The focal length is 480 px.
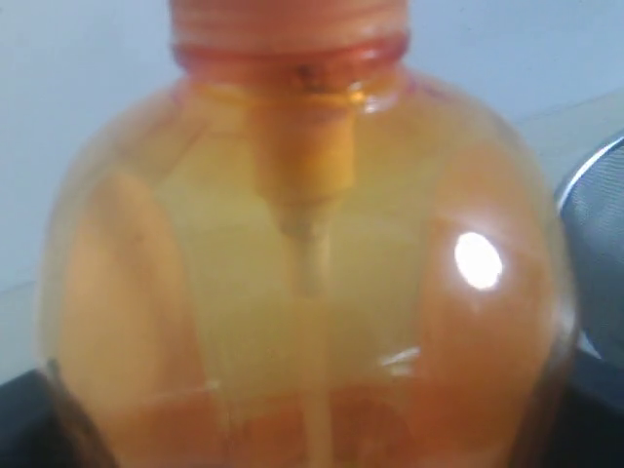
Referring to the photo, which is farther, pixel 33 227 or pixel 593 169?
pixel 33 227

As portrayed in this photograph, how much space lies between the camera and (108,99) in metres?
0.403

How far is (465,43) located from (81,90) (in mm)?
317

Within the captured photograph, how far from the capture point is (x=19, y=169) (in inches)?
17.22

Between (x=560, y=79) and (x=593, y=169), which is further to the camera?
(x=560, y=79)

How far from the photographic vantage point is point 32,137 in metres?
0.420

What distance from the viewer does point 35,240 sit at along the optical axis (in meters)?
0.488

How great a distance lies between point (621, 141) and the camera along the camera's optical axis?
261mm

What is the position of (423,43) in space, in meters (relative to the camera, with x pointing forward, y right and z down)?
(0.394, 0.093, -0.138)

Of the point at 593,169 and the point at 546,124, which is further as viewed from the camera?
the point at 546,124

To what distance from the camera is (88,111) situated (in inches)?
16.09

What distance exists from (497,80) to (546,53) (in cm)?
4.2

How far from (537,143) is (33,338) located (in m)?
0.482

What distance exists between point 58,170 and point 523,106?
0.426 metres

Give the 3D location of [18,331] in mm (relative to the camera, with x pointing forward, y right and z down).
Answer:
(463, -279, 114)

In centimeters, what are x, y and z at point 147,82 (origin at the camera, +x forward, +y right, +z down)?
(39.6, -13.3, -10.6)

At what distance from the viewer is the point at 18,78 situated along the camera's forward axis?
0.388 metres

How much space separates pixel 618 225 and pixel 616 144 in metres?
0.052

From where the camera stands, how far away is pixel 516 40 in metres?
0.397

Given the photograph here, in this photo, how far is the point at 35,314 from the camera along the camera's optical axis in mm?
476
